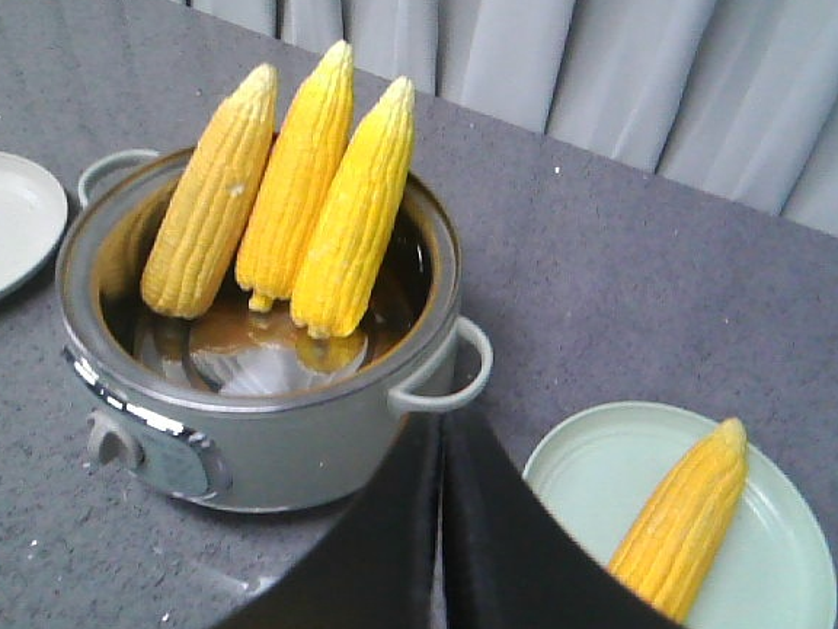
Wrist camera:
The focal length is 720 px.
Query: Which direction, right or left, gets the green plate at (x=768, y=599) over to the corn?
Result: left
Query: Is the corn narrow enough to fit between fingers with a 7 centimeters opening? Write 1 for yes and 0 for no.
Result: 1
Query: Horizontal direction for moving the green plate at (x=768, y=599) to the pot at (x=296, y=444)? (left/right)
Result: left
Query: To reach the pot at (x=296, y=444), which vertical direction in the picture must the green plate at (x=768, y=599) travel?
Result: up
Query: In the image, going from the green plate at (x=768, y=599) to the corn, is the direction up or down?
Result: up
